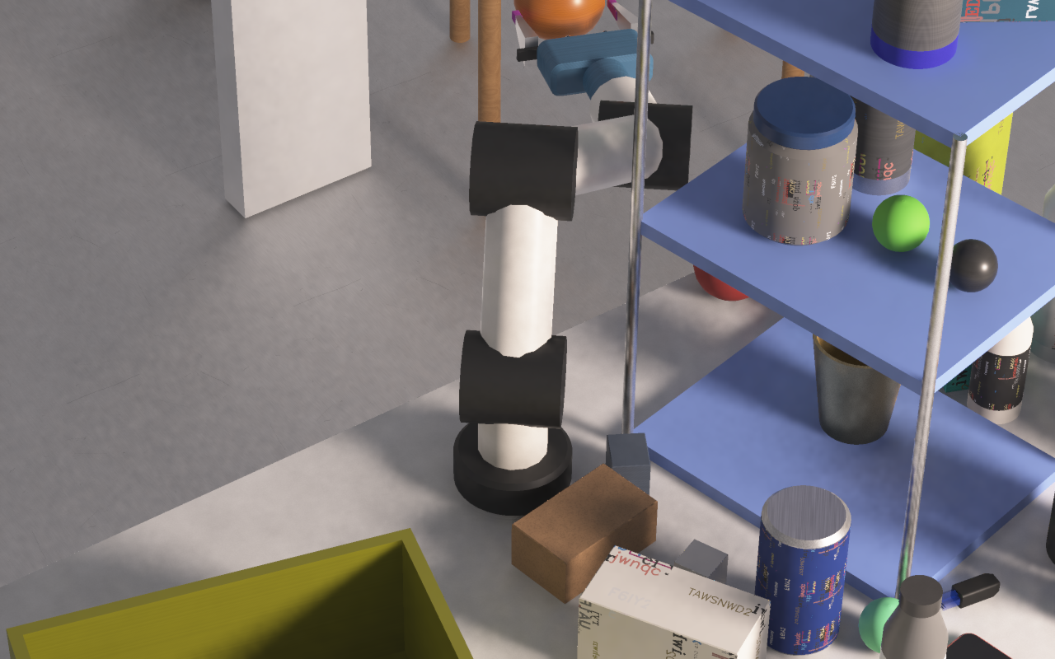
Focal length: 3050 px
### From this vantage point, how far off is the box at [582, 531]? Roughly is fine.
Roughly 2.3 meters

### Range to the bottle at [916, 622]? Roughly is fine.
Roughly 2.2 meters

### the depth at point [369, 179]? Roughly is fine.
Roughly 3.9 meters

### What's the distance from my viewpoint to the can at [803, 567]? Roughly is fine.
Roughly 2.2 meters

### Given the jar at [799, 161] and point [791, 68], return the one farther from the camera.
Point [791, 68]

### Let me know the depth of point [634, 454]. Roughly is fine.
Roughly 2.4 meters

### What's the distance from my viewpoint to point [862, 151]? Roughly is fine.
Roughly 2.3 meters

